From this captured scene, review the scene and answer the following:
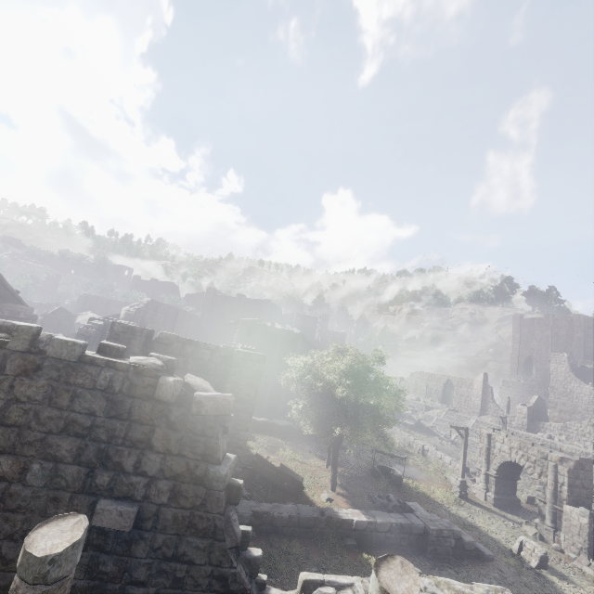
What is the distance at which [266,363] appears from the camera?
3177 centimetres

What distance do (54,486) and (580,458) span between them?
25309 mm

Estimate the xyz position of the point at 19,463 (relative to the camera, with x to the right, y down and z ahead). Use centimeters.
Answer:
(-464, 279, 497)

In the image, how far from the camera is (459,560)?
13055mm

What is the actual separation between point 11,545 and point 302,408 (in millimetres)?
13310

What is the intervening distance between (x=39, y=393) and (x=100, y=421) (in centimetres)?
114

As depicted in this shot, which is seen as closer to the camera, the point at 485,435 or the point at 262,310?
the point at 485,435

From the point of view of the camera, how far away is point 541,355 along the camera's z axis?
53.6 meters

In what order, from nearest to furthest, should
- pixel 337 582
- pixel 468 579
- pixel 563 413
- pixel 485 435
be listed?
pixel 337 582 → pixel 468 579 → pixel 485 435 → pixel 563 413

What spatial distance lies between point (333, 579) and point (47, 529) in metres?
5.67

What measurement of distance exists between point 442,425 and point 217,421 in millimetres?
41977

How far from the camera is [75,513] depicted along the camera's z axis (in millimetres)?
3150

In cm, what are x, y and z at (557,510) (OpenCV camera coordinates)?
(1529, 1251, 1744)

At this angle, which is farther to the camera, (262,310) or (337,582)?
(262,310)

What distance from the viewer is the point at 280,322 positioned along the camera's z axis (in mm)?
47406

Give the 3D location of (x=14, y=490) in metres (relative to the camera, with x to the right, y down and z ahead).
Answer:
(-4.67, 3.20, 4.91)

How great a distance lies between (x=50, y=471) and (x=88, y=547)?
55.2 inches

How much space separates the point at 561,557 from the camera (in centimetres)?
1582

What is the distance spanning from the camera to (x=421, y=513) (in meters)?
14.1

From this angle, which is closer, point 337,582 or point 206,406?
point 206,406

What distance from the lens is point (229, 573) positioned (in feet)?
17.4

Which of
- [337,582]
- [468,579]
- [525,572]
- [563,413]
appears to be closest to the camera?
[337,582]

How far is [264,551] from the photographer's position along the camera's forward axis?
10.5 meters
